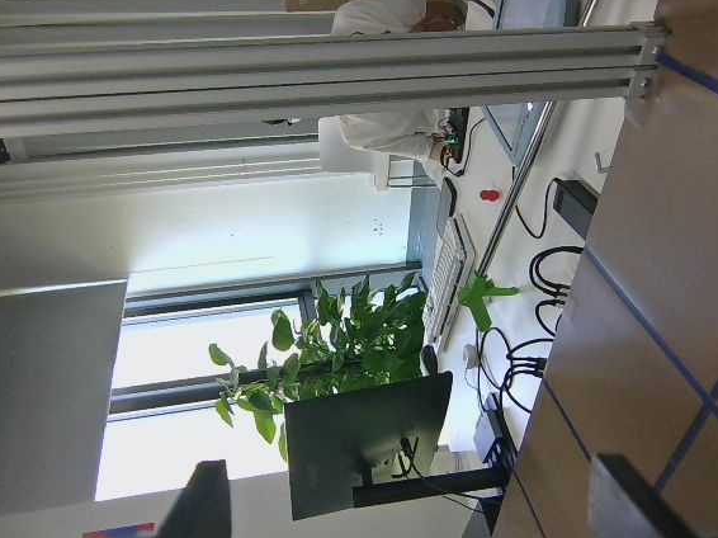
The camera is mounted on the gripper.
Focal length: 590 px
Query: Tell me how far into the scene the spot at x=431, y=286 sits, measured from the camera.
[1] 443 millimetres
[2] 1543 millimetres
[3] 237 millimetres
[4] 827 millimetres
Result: 2
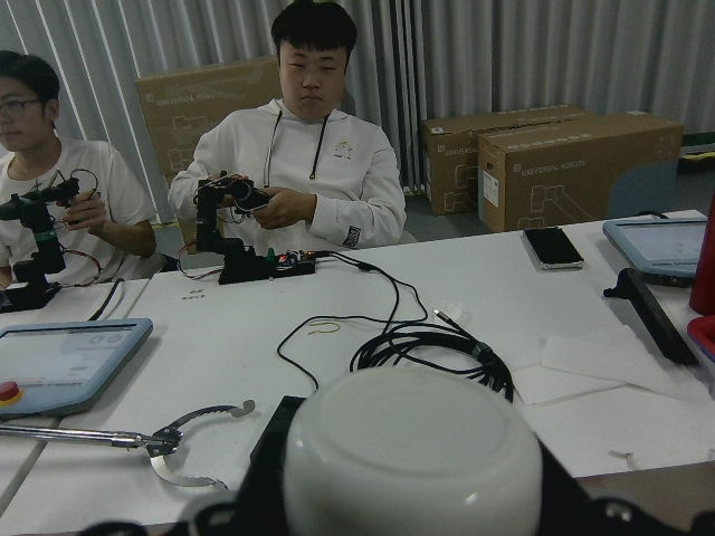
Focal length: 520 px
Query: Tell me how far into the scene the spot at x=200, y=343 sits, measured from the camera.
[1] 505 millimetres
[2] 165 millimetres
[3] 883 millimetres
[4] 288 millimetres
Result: 3
